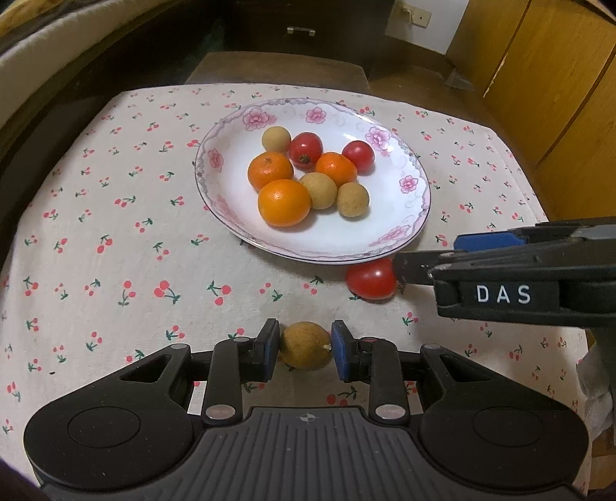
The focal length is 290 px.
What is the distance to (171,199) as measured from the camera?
8.32 inches

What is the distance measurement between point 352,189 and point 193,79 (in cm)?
31.8

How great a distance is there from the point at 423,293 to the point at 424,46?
145.2 centimetres

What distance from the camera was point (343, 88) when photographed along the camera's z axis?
0.368 m

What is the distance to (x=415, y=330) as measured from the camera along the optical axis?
0.192 m

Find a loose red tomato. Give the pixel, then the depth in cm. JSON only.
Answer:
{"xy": [370, 278], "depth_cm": 18.5}

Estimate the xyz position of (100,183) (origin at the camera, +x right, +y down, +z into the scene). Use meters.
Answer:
(-0.189, -0.070, 0.207)

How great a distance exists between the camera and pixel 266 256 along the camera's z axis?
20.1 cm

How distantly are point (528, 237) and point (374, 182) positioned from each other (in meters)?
0.143

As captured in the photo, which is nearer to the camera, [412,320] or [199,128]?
[412,320]

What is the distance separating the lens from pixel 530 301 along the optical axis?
7.3 centimetres

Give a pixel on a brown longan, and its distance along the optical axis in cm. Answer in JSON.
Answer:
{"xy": [304, 344], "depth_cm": 14.3}

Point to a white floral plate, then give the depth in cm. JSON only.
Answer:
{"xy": [408, 227], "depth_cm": 19.5}

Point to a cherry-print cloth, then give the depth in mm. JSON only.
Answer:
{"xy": [116, 239], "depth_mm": 185}

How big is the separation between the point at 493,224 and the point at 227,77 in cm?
39.8

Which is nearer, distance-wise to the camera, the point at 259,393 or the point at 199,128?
the point at 259,393

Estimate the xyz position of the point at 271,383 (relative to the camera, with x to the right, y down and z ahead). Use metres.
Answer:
(-0.022, 0.074, 0.161)

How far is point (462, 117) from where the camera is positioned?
944mm

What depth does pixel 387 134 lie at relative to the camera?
0.822 ft

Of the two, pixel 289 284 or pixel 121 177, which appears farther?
pixel 121 177

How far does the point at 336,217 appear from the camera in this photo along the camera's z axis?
0.724 ft
